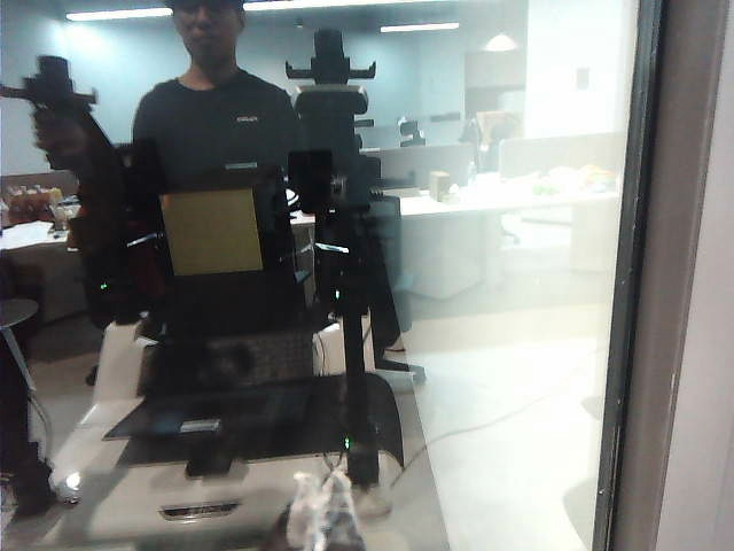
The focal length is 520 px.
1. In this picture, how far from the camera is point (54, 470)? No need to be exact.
Roughly 1.08 metres
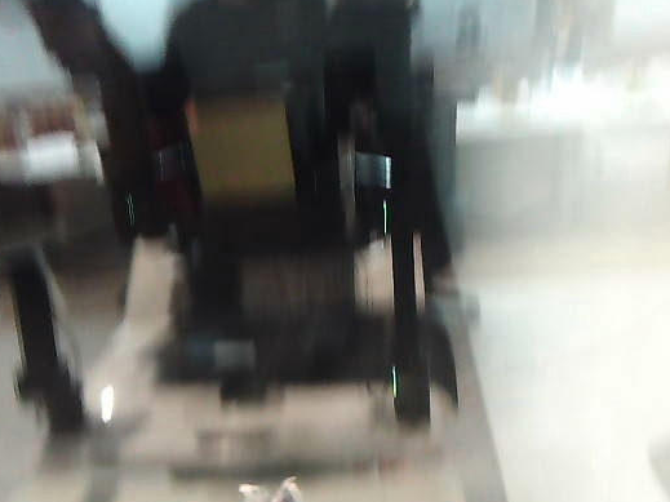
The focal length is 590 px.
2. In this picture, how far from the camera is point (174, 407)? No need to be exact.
Roughly 1.09 metres
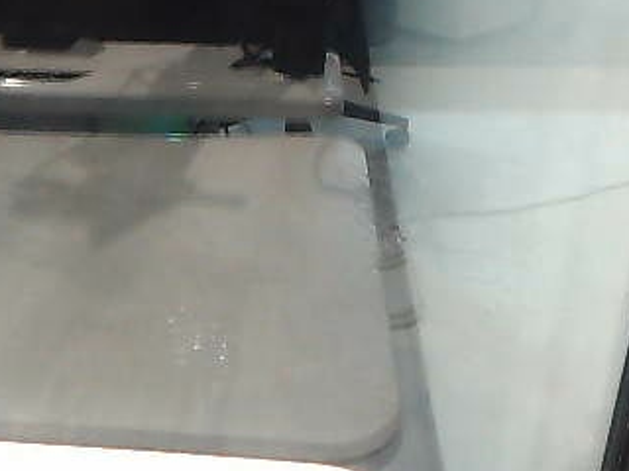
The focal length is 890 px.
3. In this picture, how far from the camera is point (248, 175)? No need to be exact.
Roughly 0.82 metres
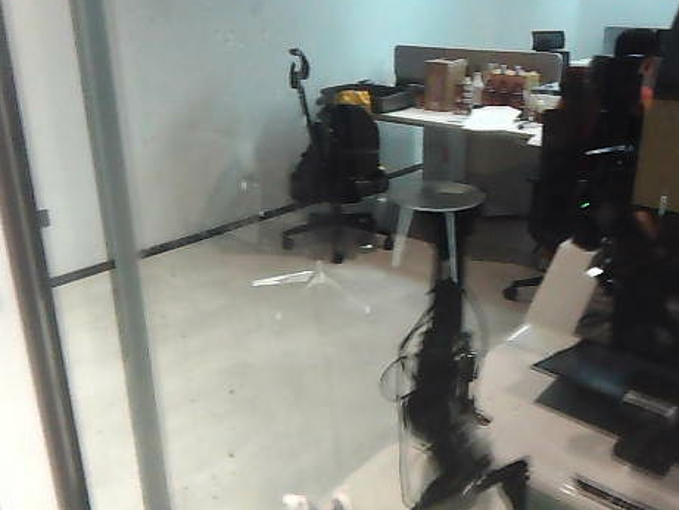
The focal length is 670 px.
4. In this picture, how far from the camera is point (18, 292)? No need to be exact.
Roughly 0.66 metres
